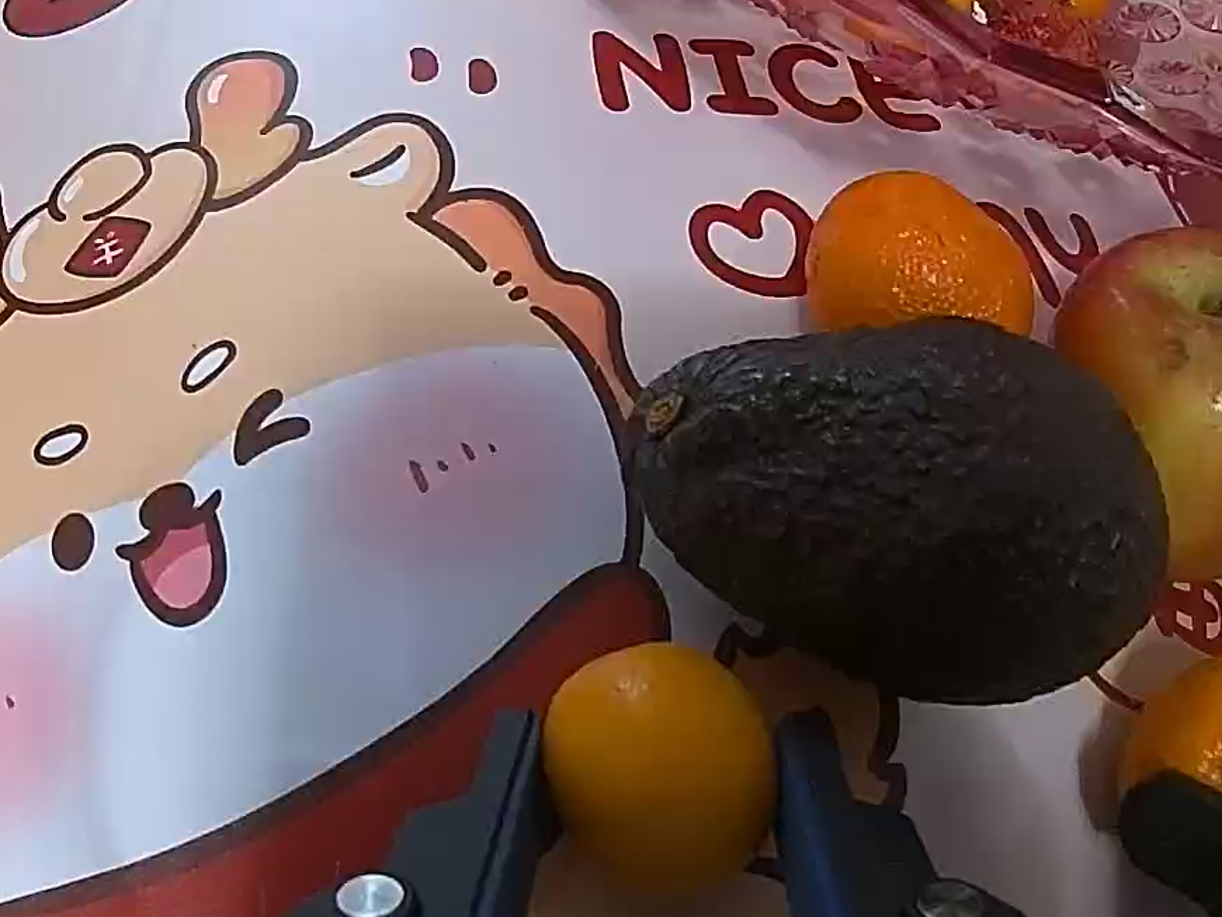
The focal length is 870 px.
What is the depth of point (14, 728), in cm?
11.3
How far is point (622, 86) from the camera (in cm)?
18.8
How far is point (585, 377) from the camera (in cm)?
15.6
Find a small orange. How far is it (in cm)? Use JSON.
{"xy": [658, 768], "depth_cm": 10.4}
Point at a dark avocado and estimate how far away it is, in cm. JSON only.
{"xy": [905, 502], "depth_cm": 10.5}
